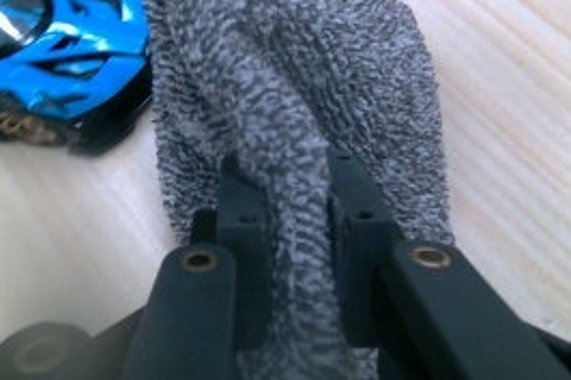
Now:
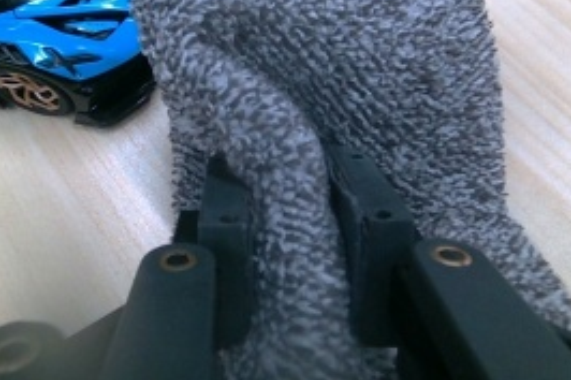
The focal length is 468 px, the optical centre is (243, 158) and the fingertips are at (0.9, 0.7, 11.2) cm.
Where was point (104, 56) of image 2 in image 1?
[90, 95]
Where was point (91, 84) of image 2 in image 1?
[81, 120]
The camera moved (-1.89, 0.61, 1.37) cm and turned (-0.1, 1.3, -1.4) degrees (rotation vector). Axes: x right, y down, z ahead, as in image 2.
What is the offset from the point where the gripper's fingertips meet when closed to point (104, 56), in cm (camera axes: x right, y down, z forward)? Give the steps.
Same point in image 1: (90, 95)
Lens distortion: small
Without the rotation = (90, 95) rotated by (0.1, -1.3, 1.4) degrees = (80, 90)
Parallax in y = 90 − 56 = 34 px
Pixels from centre = 90 − 158 = -68 px
Depth = (focal length × move down − pixels from centre × move ahead) / parallax = (468 × 0.61 − (-68) × 1.37) / 34 = (285.48 − (-93.16)) / 34 = 378.64 / 34 = 11.1 cm
Right of the camera = (x − centre x) × depth / focal length = (104 − 243) × 11.1 / 468 = -3.3 cm
Down from the camera = (y − centre y) × depth / focal length = (56 − 158) × 11.1 / 468 = -2.4 cm
From the fingertips = (right, down, depth) − fingertips = (-3.3, -2.4, 11.1) − (0.9, 0.7, 11.2) = (-4.2, -3.1, -0.1) cm
Between the fingers? no
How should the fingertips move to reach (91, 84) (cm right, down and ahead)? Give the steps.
Same point in image 1: (81, 120)
Lens distortion: small
Without the rotation = (81, 120) rotated by (0.1, -1.3, 1.4) degrees = (70, 115)
Parallax in y = 115 − 84 = 31 px
Pixels from centre = 115 − 158 = -43 px
Depth = (focal length × move down − pixels from centre × move ahead) / parallax = (468 × 0.61 − (-43) × 1.37) / 31 = (285.48 − (-58.91)) / 31 = 344.39 / 31 = 11.1 cm
Right of the camera = (x − centre x) × depth / focal length = (91 − 243) × 11.1 / 468 = -3.6 cm
Down from the camera = (y − centre y) × depth / focal length = (84 − 158) × 11.1 / 468 = -1.8 cm
From the fingertips = (right, down, depth) − fingertips = (-3.6, -1.8, 11.1) − (0.9, 0.7, 11.2) = (-4.5, -2.5, -0.1) cm
Between the fingers? no
